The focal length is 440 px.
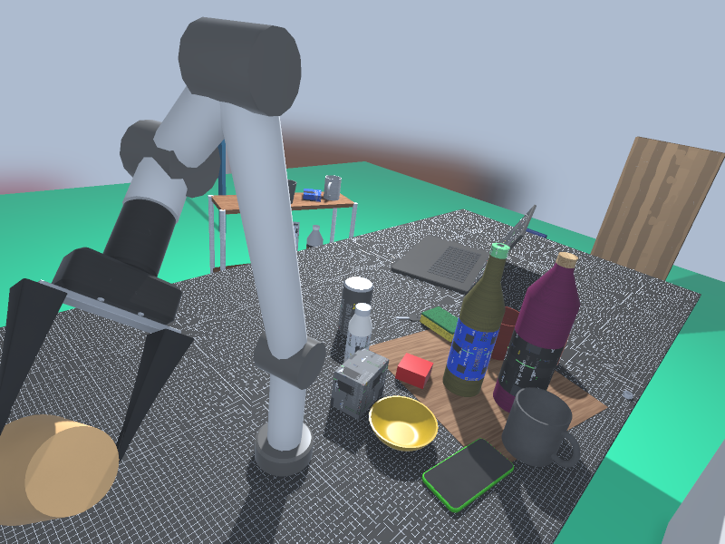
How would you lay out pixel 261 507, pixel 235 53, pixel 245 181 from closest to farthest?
1. pixel 235 53
2. pixel 245 181
3. pixel 261 507

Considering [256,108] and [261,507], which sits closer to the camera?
[256,108]

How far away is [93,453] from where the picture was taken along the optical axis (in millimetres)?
305

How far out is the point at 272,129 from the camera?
38.1 centimetres

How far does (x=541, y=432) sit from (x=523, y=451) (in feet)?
0.176

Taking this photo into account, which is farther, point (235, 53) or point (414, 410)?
point (414, 410)

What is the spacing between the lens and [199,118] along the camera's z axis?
1.249 ft

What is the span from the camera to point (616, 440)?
210.2 centimetres

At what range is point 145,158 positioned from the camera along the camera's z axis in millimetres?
431

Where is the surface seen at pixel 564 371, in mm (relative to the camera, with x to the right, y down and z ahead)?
(444, 219, 968)

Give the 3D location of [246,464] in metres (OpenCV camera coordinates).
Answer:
(-0.172, 0.285, 0.650)

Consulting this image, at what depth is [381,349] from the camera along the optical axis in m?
0.951

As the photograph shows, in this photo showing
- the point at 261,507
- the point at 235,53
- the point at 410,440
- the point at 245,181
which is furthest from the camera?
the point at 410,440

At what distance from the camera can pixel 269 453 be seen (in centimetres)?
63.1

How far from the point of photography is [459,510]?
62.2cm

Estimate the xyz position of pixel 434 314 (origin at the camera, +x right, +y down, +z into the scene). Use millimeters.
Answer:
(174, 102, 1061)

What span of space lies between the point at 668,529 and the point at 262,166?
2.072 metres

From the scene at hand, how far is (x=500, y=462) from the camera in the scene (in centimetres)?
70.3

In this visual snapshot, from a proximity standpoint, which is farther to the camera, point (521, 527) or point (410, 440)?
point (410, 440)

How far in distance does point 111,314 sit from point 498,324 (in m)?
0.618

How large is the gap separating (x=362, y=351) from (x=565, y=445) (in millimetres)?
389

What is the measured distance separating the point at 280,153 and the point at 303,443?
17.45 inches

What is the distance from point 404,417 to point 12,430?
573 mm
